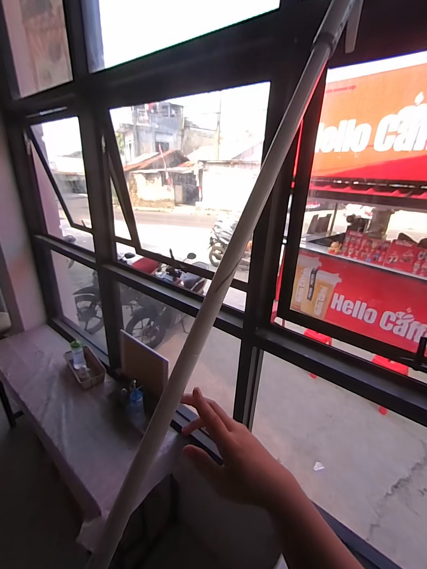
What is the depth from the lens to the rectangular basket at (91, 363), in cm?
162.3
